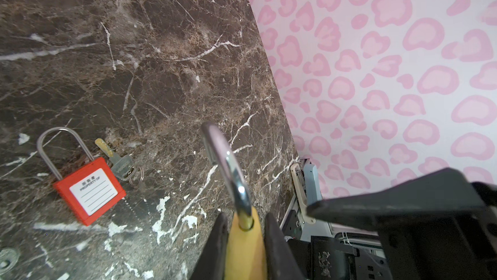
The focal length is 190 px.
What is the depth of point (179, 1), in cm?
33.7
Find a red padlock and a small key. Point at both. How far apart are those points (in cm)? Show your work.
Red padlock: pixel (90, 189), depth ≈ 18.1 cm
Small key: pixel (123, 163), depth ≈ 22.0 cm
Gap across the image ≈ 1.5 cm
Depth gap = 22.0 - 18.1 = 3.9 cm
Straight-line distance = √(gap across the image² + depth gap²) = √(1.5² + 3.9²) = 4.2 cm
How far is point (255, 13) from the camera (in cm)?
62.7
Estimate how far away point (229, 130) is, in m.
0.38
